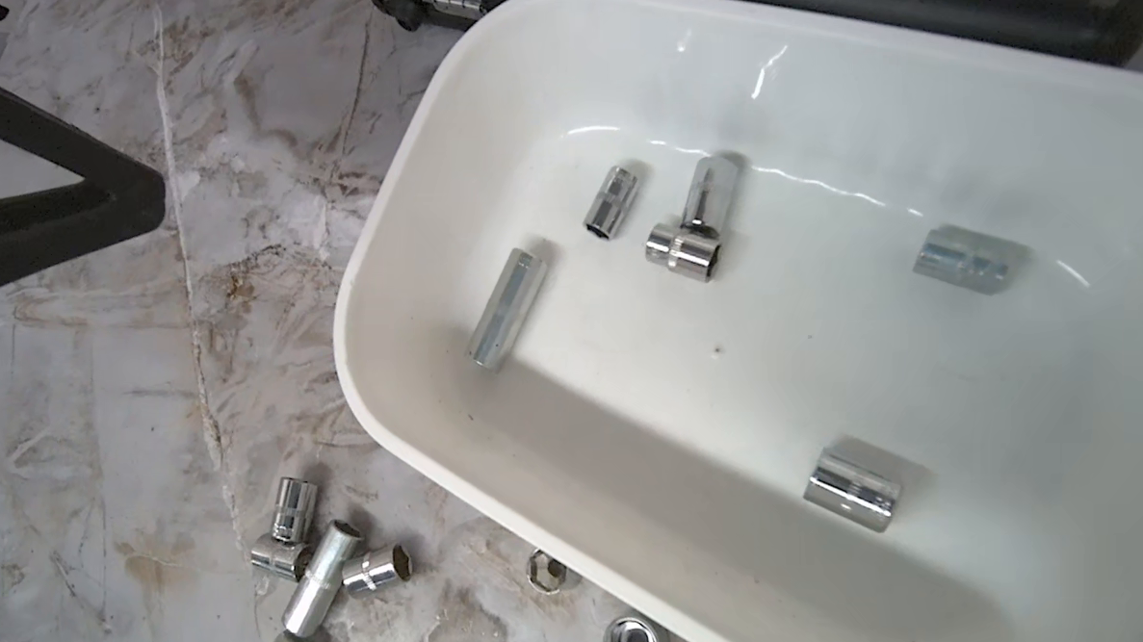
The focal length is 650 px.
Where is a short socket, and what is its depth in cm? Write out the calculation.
Position in the image: (382, 566)
Endpoints: (343, 582), (409, 558)
Size in the image = √((409 - 343)² + (582 - 558)²) = 70 px
Actual size ≈ 3.0 cm
Distance = focal length × actual size / size in the image = 650 × 3.0 / 70 = 27.9 cm
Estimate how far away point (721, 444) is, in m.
0.237
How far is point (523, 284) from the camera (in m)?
0.268
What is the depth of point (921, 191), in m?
0.218
